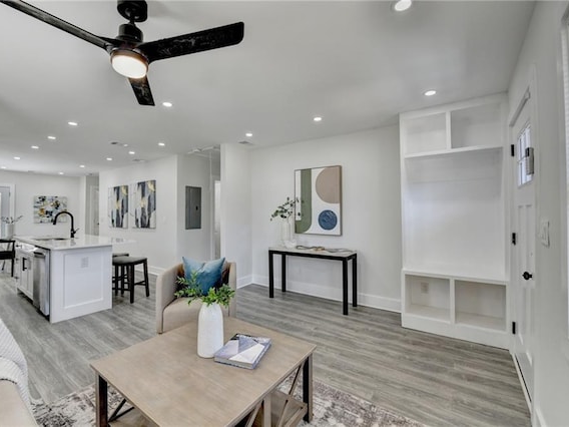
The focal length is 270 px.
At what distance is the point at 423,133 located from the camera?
11.0 ft

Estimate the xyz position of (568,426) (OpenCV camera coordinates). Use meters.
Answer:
(1.21, 0.91, 1.16)

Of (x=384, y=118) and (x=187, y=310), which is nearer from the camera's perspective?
(x=187, y=310)

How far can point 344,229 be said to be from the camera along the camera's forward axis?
407 centimetres

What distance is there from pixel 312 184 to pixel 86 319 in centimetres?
352

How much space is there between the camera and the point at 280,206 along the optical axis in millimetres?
4500

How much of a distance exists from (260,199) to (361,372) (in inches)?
129

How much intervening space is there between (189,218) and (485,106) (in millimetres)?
5132

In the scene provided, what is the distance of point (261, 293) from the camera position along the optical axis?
444 centimetres

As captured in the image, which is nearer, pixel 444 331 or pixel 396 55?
pixel 396 55

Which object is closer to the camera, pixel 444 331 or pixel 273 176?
pixel 444 331

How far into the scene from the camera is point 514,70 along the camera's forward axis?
225 centimetres

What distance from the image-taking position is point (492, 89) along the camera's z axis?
2.61 m

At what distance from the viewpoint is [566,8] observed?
3.69ft

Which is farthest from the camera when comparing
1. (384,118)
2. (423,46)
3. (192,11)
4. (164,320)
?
(384,118)

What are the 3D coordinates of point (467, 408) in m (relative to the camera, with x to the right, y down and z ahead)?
(1.24, 1.32, 1.84)

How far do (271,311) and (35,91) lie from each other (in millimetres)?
3496

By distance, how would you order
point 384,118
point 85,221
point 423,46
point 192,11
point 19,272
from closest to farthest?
point 192,11 < point 423,46 < point 384,118 < point 19,272 < point 85,221

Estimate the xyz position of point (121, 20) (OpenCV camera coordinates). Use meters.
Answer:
(-1.00, -1.19, 1.67)

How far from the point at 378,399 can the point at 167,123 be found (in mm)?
3717

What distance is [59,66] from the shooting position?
217 centimetres

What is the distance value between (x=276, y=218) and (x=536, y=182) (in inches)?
138

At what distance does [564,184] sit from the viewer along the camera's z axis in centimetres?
118
